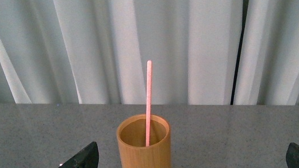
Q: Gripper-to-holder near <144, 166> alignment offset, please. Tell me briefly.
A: Just 4.4 cm to the left and 18.2 cm down.
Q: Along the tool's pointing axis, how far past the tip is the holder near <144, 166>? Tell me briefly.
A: Around 15.9 cm to go.
